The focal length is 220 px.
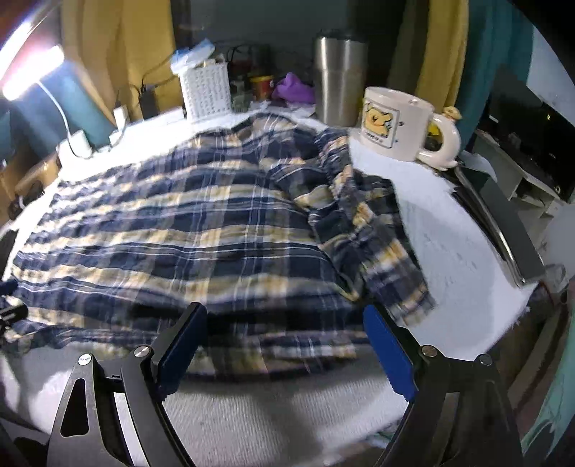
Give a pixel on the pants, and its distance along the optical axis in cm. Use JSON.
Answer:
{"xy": [201, 230], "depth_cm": 14.8}

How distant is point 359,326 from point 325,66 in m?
0.328

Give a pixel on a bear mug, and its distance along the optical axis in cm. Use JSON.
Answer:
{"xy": [399, 125], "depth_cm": 20.5}

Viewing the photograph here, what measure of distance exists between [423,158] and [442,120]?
60 millimetres

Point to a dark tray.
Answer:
[503,223]

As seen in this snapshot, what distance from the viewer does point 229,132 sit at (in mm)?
220

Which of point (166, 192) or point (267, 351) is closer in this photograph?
point (267, 351)

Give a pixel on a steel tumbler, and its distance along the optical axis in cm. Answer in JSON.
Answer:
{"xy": [340, 75], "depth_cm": 23.8}

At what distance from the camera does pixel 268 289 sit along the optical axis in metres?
0.116

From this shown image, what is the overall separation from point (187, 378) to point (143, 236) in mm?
110

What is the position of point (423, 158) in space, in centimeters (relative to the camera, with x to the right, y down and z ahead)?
(17.5, -11.3, 22.6)

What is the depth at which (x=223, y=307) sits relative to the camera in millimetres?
112

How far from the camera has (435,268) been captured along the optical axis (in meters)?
0.138

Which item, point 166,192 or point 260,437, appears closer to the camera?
point 260,437

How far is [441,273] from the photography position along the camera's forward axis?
5.31 inches

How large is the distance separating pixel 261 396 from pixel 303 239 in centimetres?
9.5

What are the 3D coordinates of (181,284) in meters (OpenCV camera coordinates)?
(-0.063, 0.022, 0.123)

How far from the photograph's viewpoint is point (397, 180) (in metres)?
0.209

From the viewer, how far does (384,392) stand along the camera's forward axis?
9.3 centimetres

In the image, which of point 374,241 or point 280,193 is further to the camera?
point 280,193

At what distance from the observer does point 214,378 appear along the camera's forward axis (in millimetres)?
98
